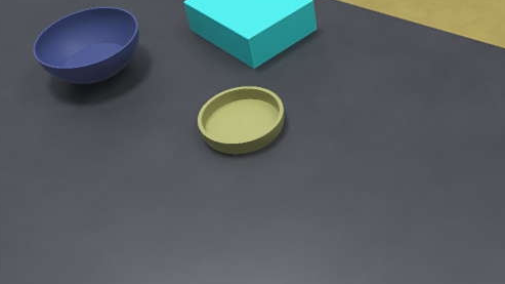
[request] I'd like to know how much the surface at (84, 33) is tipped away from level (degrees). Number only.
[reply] 54
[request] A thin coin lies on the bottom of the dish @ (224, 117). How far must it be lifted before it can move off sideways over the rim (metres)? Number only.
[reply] 0.010
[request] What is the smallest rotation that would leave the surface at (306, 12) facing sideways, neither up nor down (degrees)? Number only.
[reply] 0
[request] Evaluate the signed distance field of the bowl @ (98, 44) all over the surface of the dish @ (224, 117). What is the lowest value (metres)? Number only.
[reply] 0.094
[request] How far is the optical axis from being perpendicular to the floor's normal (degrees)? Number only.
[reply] 42
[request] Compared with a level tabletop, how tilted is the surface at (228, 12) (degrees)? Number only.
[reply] 0
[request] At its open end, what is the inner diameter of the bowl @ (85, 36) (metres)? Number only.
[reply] 0.091
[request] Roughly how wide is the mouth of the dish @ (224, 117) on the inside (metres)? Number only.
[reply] 0.063
